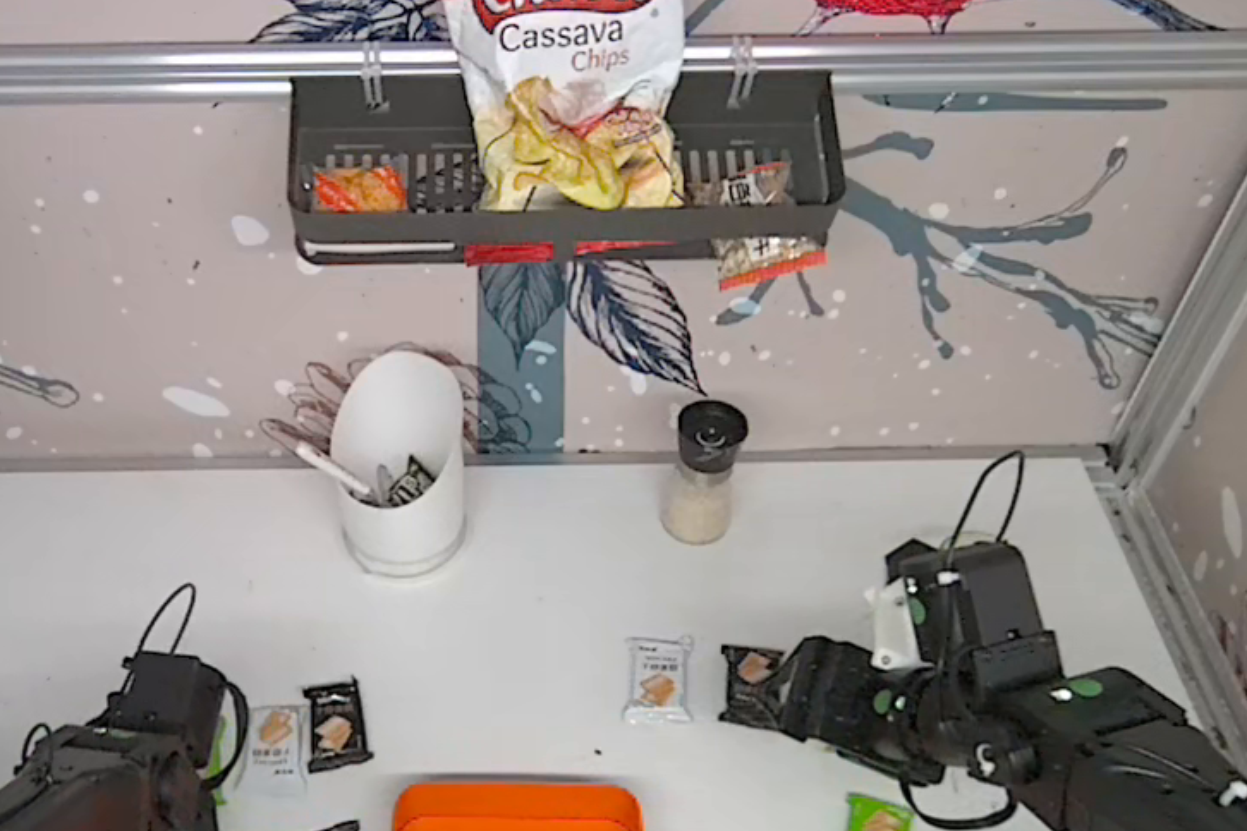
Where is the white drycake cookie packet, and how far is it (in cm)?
(662, 665), 105.5 cm
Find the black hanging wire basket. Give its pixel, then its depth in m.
(380, 165), 0.954 m
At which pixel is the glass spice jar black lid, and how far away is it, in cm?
(699, 500), 113.4 cm
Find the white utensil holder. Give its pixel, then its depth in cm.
(399, 419), 108.6 cm
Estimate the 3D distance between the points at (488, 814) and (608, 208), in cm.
45.5
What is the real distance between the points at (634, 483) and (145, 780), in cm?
65.3
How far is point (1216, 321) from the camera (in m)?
1.124
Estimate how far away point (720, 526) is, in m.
1.156
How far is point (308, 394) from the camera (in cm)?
122.1
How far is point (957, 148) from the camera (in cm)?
104.9
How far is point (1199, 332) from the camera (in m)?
1.132
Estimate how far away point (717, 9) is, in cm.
95.6
